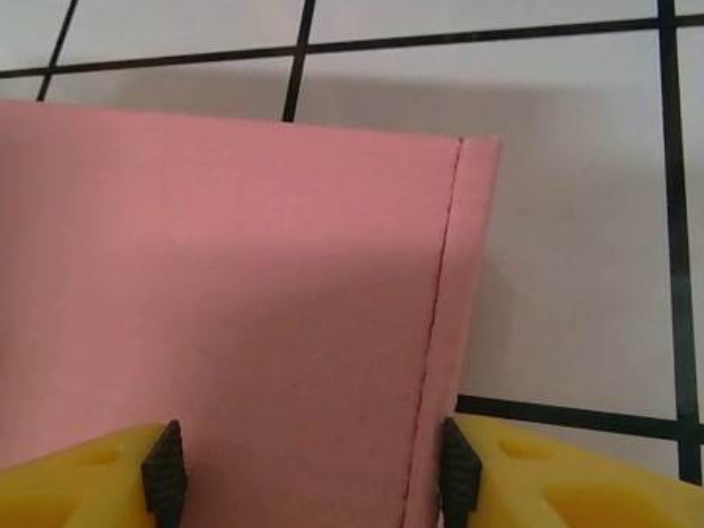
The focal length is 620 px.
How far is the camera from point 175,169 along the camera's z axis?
0.12 metres

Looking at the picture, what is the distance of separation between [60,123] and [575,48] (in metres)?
0.13

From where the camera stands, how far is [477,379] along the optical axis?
145 millimetres

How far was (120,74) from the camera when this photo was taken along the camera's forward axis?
0.677 feet

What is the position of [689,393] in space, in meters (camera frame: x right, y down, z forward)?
(0.068, 0.026, 0.134)

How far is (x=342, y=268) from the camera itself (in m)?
0.11

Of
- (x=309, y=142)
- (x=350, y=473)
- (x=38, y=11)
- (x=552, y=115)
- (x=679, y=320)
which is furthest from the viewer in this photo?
(x=38, y=11)

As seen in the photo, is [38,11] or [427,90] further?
[38,11]

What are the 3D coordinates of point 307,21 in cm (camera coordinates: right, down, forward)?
(-1.4, -7.7, 19.2)

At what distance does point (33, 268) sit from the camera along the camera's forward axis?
0.12 m

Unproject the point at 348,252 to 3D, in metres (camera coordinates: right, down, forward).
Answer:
(-0.001, -0.002, 0.108)

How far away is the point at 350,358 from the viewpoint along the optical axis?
0.333 feet

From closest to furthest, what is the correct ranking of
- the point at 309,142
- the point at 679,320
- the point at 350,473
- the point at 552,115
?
the point at 350,473 → the point at 309,142 → the point at 679,320 → the point at 552,115

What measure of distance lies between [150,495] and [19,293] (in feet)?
0.19

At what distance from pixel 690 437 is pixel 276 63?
145mm

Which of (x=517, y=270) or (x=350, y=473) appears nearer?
(x=350, y=473)

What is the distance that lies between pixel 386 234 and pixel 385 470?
0.125ft

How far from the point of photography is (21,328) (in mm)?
113

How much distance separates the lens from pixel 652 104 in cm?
15.5

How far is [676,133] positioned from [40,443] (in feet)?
0.50

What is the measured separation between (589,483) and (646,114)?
11.1 cm

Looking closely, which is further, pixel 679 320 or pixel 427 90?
pixel 427 90

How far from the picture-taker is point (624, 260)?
146 mm
